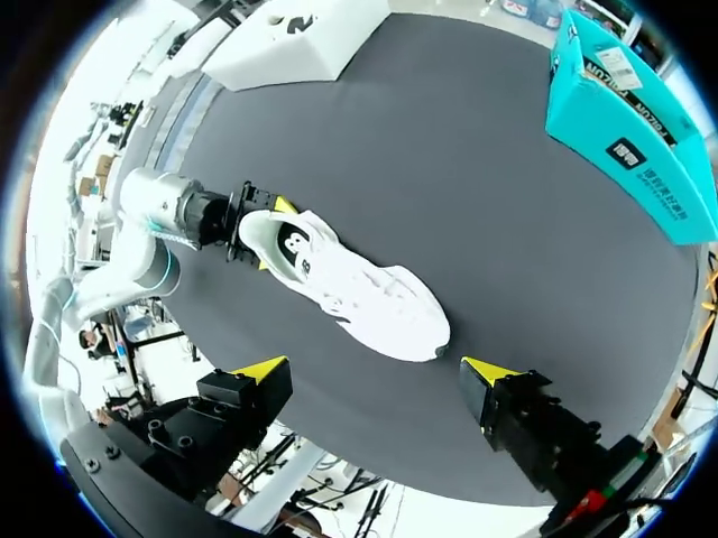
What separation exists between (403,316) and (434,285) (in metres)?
0.085

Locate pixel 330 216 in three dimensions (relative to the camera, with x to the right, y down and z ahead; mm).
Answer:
(-69, -89, 345)

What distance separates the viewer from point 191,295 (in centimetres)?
46.0

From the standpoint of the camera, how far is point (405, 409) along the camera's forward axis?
1.063ft

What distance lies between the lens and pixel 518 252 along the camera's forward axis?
0.901 feet

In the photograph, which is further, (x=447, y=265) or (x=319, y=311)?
(x=319, y=311)

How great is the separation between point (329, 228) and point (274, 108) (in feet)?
1.075

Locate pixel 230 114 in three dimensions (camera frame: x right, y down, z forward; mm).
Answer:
(-379, -421, 419)

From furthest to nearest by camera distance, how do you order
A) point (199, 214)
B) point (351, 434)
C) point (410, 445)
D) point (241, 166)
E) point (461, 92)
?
point (241, 166), point (351, 434), point (410, 445), point (461, 92), point (199, 214)

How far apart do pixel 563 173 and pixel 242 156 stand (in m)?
0.597

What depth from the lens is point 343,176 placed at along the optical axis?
0.337 meters

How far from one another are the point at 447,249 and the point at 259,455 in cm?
231.1

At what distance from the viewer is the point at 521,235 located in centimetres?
27.3

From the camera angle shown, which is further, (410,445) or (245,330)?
(245,330)

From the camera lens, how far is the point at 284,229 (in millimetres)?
321

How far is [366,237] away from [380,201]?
56 millimetres

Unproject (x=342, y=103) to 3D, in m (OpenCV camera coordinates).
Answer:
(-0.059, -0.307, 0.335)

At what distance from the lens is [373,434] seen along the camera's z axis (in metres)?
0.341

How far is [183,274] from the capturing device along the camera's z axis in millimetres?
470

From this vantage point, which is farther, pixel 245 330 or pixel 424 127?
pixel 245 330

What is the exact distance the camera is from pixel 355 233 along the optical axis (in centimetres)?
33.5

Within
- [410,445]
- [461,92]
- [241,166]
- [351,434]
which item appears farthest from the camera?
[241,166]

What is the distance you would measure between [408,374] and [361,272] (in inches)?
7.09
